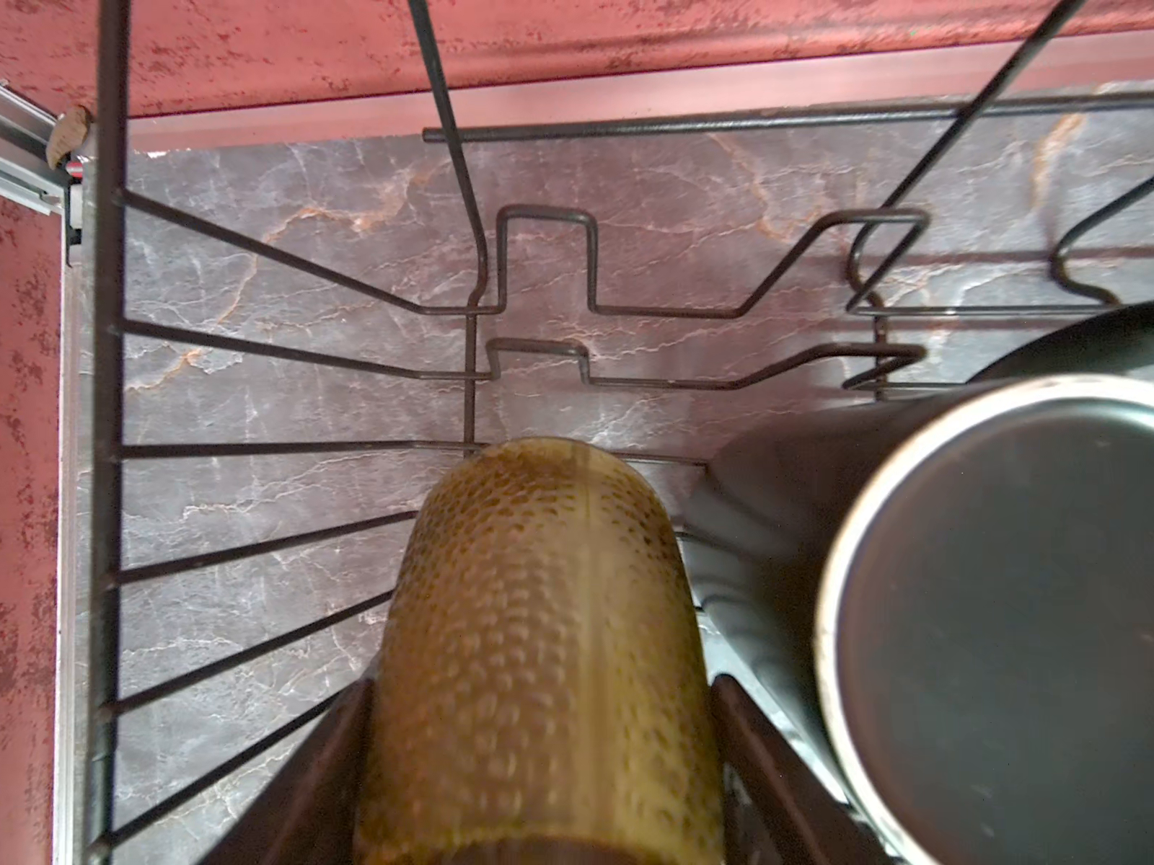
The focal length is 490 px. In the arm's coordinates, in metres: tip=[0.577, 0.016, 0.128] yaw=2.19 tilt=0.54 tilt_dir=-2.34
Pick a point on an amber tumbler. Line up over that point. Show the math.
Amber tumbler: at (541, 752)
Going straight down, the gripper lands at: (539, 703)
Offset right in the image ≈ 0.003 m
Offset up in the image ≈ 0.010 m (measured in the arm's xy plane; from this camera angle, the point appears below the landing spot)
Image right, in the arm's axes = (cos(yaw), sin(yaw)) = (cos(2.19), sin(2.19)) = (-0.580, 0.814)
Image up, in the arm's axes = (-sin(yaw), cos(yaw)) = (-0.814, -0.580)
Move = offset right * image right + offset up * image up = 0.003 * (-0.580, 0.814) + 0.010 * (-0.814, -0.580) = (-0.010, -0.003) m
New position = tip + move = (0.577, 0.016) + (-0.010, -0.003) = (0.567, 0.013) m
Length of the move = sqrt((-0.010)^2 + (-0.003)^2) = 0.010 m
Lined up before the move (within 0.02 m)? 0.010 < 0.02, so yes
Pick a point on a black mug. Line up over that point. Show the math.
Black mug: at (964, 560)
Going straight down, the gripper lands at: (539, 703)
Offset right in the image ≈ 0.068 m
Offset up in the image ≈ 0.030 m
Image right, in the arm's axes = (cos(yaw), sin(yaw)) = (cos(2.19), sin(2.19)) = (-0.580, 0.814)
Image up, in the arm's axes = (-sin(yaw), cos(yaw)) = (-0.814, -0.580)
Move = offset right * image right + offset up * image up = 0.068 * (-0.580, 0.814) + 0.030 * (-0.814, -0.580) = (-0.064, 0.038) m
New position = tip + move = (0.577, 0.016) + (-0.064, 0.038) = (0.513, 0.054) m
Length of the move = sqrt((-0.064)^2 + 0.038^2) = 0.074 m
Lined up before the move (within 0.02 m)? 0.074 >= 0.02, so no
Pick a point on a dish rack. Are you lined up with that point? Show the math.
Dish rack: at (1085, 298)
Going straight down, the gripper lands at: (539, 703)
Offset right in the image ≈ 0.199 m
Offset up in the image ≈ 0.103 m
Image right, in the arm's axes = (cos(yaw), sin(yaw)) = (cos(2.19), sin(2.19)) = (-0.580, 0.814)
Image up, in the arm's axes = (-sin(yaw), cos(yaw)) = (-0.814, -0.580)
Move = offset right * image right + offset up * image up = 0.199 * (-0.580, 0.814) + 0.103 * (-0.814, -0.580) = (-0.199, 0.102) m
New position = tip + move = (0.577, 0.016) + (-0.199, 0.102) = (0.378, 0.118) m
Length of the move = sqrt((-0.199)^2 + 0.102^2) = 0.224 m
Lined up (within 0.02 m)? 0.224 >= 0.02, so no
